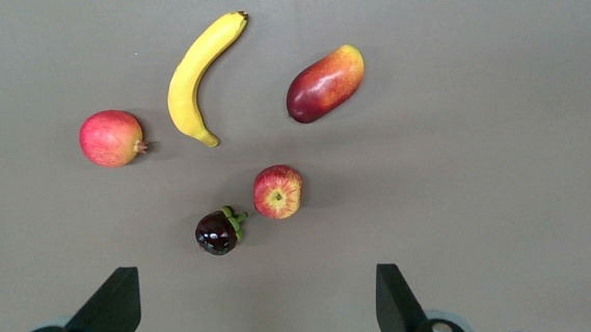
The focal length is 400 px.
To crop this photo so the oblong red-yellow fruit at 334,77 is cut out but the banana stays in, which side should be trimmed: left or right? Right.
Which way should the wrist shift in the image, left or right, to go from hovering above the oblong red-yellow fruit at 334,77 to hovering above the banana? Left.
